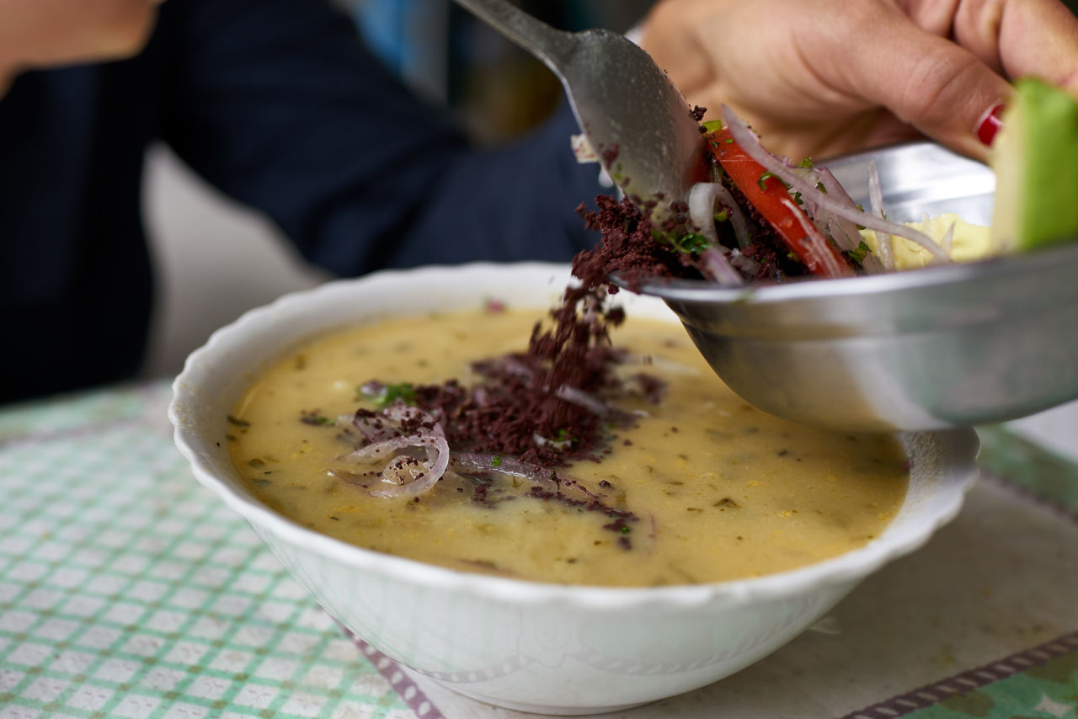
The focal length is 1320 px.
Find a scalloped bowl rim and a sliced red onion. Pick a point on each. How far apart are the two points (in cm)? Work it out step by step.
Scalloped bowl rim: pixel (504, 585), depth ≈ 24.3 cm
Sliced red onion: pixel (815, 191), depth ≈ 30.2 cm
Offset across the image ≈ 10.6 cm
Depth offset = 30.2 − 24.3 = 5.9 cm
Straight-line distance = √(offset across the image² + depth offset²) = √(10.6² + 5.9²) = 12.1 cm
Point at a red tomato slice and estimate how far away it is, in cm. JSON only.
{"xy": [777, 208], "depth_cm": 30.2}
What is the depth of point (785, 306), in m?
0.263
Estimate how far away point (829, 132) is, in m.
0.427
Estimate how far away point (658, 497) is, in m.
0.307
